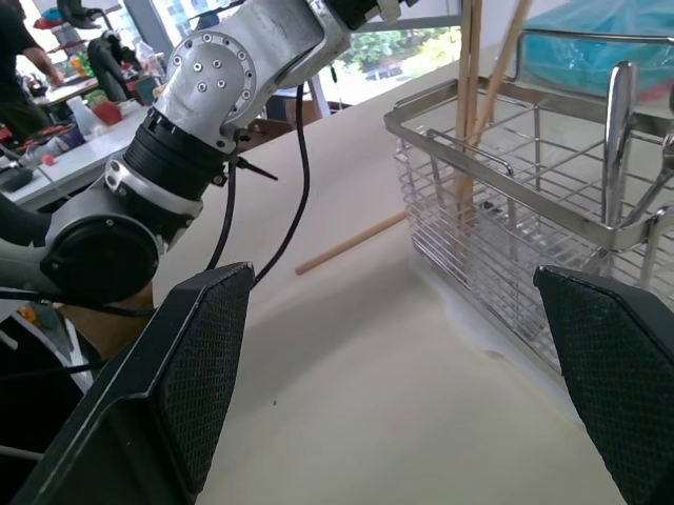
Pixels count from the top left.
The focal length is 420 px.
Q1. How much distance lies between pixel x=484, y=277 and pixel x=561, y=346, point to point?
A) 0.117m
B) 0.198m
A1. B

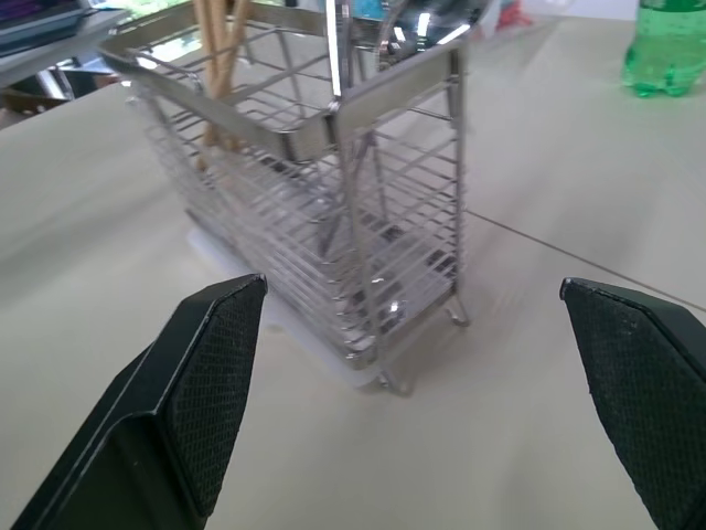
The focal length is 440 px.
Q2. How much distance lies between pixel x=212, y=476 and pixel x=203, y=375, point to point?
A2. 0.017m.

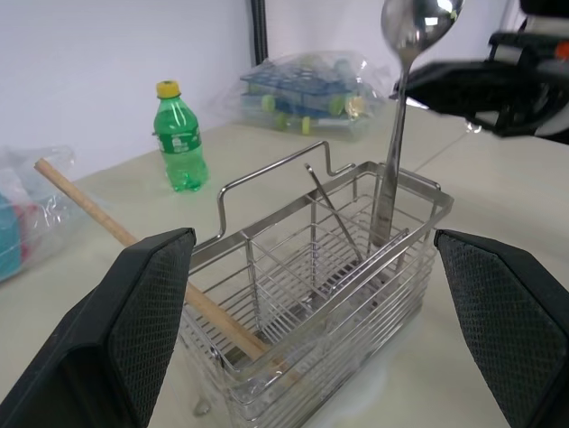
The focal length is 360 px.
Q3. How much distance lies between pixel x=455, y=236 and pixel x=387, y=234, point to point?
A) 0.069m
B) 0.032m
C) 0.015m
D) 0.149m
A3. D

